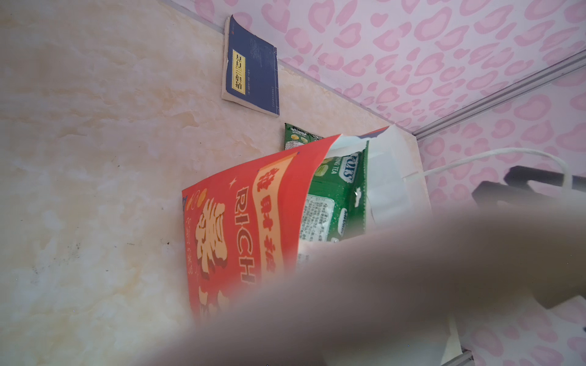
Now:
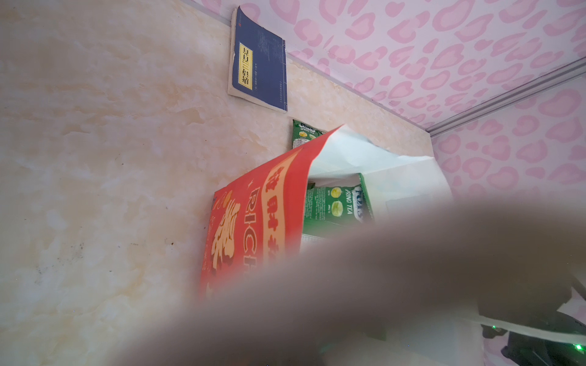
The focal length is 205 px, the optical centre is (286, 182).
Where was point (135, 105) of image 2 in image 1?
[131, 108]
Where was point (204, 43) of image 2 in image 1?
[198, 50]
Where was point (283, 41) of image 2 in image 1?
[274, 48]
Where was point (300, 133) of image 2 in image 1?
[292, 136]
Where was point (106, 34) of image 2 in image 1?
[102, 40]
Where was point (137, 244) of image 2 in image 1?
[133, 244]
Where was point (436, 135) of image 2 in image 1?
[422, 138]
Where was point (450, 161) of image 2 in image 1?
[435, 163]
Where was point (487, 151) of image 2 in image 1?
[469, 153]
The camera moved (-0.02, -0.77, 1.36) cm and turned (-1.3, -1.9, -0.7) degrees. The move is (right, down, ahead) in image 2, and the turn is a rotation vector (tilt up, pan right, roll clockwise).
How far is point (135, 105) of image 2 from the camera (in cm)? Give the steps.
Match in image 1: (131, 108)
Lens distortion: small
Without the rotation = (131, 108) rotated by (1.3, 1.9, 0.7) degrees = (141, 103)
Parallax in x = 141 - 135 = 6 px, too small to triangulate
Estimated depth ≈ 30.9 cm
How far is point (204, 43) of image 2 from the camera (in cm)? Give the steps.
Match in image 1: (198, 50)
Lens distortion: small, but non-square pixels can throw off triangulation
Estimated depth ≈ 39.3 cm
